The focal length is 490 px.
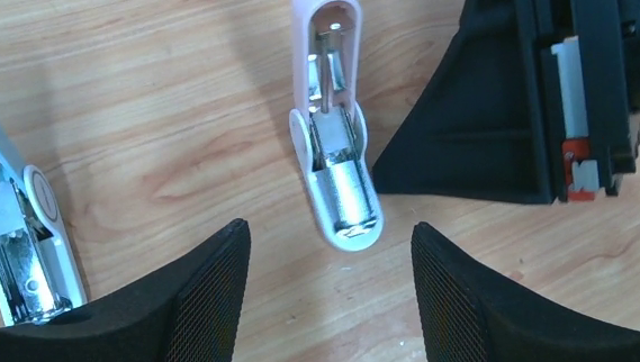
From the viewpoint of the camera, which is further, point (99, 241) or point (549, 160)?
point (99, 241)

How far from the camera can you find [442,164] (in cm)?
18.7

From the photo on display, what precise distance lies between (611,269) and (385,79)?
0.485 ft

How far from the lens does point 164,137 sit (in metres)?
0.214

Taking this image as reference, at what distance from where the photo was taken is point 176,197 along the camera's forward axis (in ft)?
0.687

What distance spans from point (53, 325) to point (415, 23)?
22.3cm

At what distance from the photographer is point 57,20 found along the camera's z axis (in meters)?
0.215

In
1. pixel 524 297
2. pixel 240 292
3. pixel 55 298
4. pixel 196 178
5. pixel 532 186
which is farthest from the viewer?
pixel 196 178

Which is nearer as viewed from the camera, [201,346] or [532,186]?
[201,346]

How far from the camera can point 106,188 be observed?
20.5cm

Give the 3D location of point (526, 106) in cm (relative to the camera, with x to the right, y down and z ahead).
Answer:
(6.9, -2.5, 16.0)

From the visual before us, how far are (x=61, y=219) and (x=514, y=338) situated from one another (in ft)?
0.604

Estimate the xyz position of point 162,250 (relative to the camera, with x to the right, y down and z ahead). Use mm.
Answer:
(-65, 29, 204)

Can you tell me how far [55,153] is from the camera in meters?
0.204

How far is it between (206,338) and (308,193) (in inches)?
4.77

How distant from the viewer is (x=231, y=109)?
0.221 metres

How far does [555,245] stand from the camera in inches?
9.31

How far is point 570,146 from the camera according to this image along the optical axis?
14.4cm

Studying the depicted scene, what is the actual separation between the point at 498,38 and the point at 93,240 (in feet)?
0.564

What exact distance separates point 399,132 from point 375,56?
0.063 metres

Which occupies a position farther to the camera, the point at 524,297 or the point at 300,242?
the point at 300,242

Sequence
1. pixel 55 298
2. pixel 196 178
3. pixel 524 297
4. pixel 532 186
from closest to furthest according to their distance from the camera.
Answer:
pixel 524 297
pixel 532 186
pixel 55 298
pixel 196 178

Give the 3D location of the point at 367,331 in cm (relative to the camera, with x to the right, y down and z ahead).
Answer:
(2.1, 6.5, 21.2)
